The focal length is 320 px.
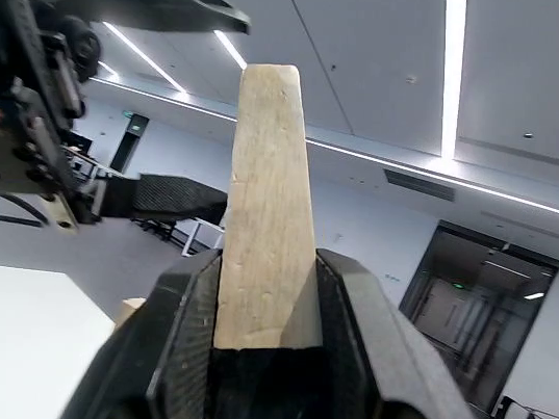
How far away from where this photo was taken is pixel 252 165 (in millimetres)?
114

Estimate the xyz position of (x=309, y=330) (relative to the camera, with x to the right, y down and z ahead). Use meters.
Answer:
(0.008, 0.031, 0.080)

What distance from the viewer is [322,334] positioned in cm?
7.9

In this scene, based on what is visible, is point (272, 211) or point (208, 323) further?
point (272, 211)

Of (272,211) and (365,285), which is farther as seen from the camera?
(272,211)

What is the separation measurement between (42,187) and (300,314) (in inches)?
5.56

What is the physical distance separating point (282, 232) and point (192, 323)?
4.2 cm

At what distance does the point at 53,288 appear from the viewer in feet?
2.241

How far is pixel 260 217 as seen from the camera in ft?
0.330

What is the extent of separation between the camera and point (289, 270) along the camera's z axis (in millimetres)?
90

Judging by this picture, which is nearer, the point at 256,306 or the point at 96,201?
the point at 256,306

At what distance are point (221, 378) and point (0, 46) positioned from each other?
0.158 m

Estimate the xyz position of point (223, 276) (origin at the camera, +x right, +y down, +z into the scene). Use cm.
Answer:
(-1.6, 1.9, 8.8)

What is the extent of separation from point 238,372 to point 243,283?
0.075ft

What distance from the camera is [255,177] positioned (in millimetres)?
111

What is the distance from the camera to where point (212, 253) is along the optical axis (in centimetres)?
9.2

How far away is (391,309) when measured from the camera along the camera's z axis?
6.4cm

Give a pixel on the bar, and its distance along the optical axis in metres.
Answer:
(268, 207), 0.103 metres
